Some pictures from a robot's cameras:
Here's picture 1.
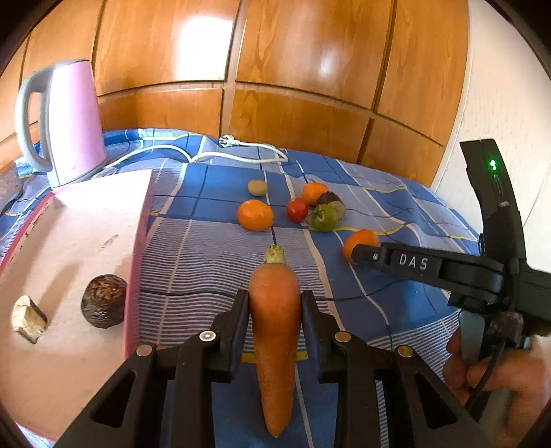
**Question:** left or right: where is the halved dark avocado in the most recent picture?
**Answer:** Left

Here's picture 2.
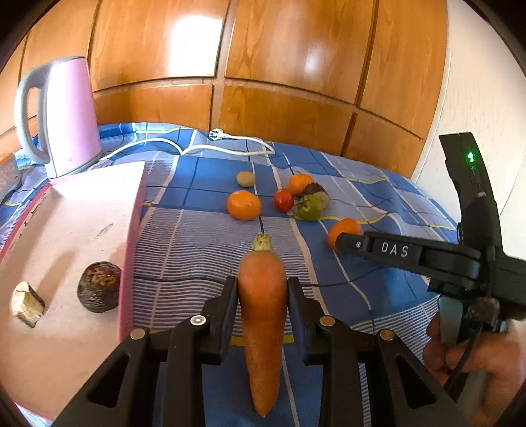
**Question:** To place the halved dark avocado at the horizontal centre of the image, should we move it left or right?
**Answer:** Right

